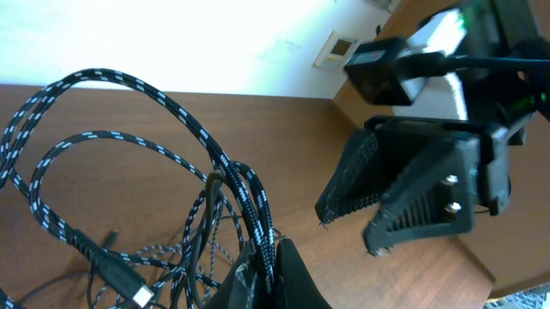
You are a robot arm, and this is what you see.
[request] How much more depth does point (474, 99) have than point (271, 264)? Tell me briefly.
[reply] Point (474, 99) is farther by 14 centimetres.
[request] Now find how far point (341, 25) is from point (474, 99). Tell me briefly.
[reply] Roughly 73 centimetres.
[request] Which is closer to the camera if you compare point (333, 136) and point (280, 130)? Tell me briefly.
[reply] Looks like point (280, 130).
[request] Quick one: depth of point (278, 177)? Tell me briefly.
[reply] It's roughly 67 centimetres from the lens.
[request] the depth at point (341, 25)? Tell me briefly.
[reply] About 85 centimetres.
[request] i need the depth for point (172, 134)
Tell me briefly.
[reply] It's roughly 61 centimetres from the lens.
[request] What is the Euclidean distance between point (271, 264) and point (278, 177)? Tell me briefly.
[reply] The distance is about 60 centimetres.
